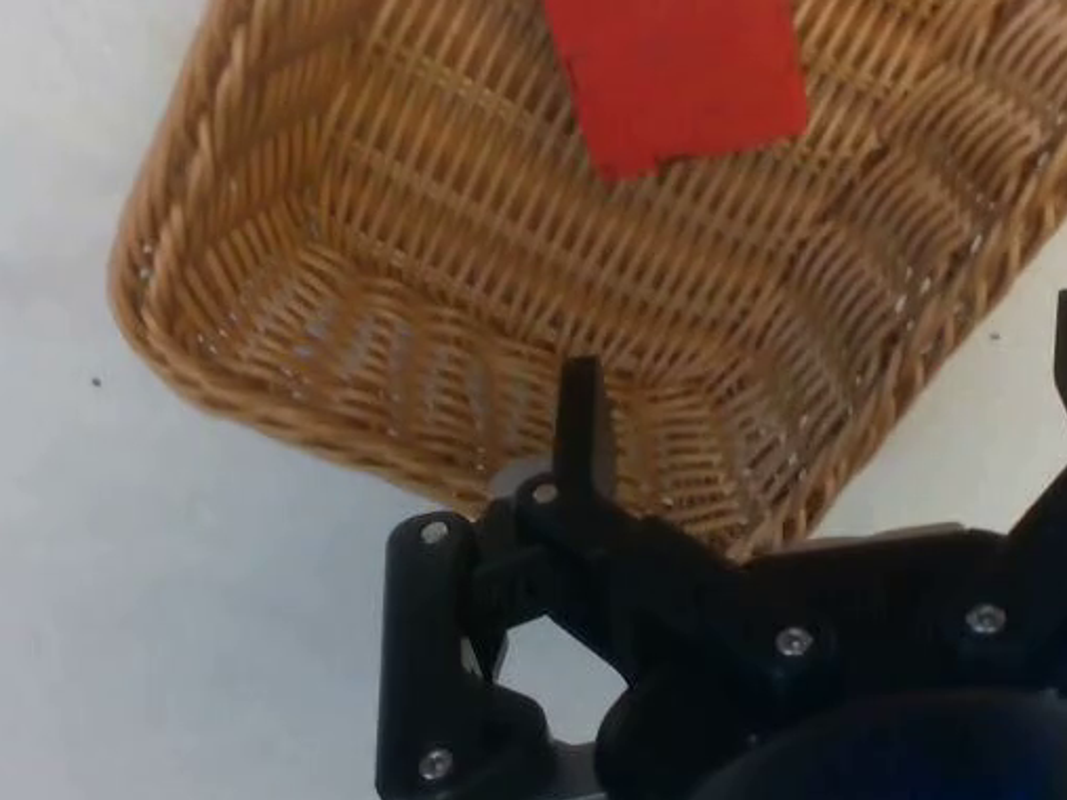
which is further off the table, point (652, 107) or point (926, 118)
point (652, 107)
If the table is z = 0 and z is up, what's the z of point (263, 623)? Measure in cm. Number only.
0.0
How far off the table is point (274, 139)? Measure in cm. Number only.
3.6
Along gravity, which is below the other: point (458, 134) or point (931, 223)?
point (458, 134)
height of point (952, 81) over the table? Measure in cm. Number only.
2.0
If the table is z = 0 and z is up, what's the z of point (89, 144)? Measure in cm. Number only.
0.0
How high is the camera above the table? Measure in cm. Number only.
34.0
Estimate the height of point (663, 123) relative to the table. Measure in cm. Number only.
7.0
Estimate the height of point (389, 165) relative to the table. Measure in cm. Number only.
1.7
